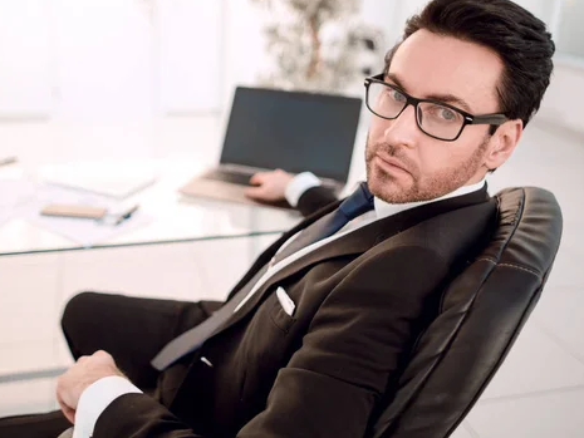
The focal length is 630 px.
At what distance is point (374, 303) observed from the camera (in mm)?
901

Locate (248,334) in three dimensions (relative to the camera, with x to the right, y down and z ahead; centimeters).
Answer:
(-8, 21, 117)

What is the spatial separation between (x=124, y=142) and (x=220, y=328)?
391 cm

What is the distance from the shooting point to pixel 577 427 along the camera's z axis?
6.72 ft

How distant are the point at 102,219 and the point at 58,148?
3236mm

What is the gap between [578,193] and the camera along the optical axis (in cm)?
411

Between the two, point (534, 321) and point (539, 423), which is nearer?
point (539, 423)

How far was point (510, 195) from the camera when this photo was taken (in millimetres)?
1194

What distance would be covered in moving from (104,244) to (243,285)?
0.39m

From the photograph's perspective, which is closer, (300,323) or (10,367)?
(300,323)

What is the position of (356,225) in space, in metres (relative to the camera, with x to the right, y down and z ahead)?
(0.13, 0.01, 1.25)

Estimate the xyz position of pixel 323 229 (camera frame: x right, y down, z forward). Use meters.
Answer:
(0.06, 0.02, 1.29)

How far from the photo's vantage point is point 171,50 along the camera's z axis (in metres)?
5.57

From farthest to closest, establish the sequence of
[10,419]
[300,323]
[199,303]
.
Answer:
[199,303] > [10,419] > [300,323]

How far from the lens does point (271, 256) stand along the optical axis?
57.8 inches

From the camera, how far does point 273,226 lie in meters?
1.77

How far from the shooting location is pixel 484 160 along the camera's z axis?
112 cm

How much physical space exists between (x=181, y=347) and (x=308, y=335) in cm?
53

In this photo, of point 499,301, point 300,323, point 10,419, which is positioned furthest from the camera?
point 10,419

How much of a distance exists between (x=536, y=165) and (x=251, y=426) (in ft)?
14.0

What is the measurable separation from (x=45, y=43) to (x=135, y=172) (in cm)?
376

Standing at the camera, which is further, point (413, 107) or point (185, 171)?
point (185, 171)

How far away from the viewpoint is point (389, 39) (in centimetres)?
632
